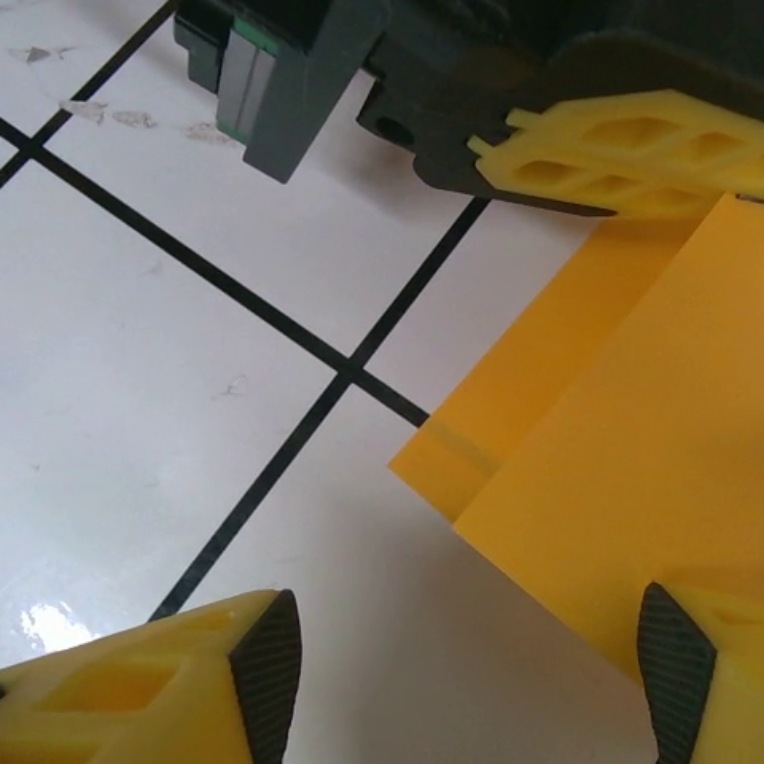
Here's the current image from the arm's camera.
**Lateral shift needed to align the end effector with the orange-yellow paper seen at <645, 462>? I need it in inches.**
Right: 1.1 in

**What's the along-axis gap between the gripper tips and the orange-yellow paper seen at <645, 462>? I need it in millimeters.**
17 mm

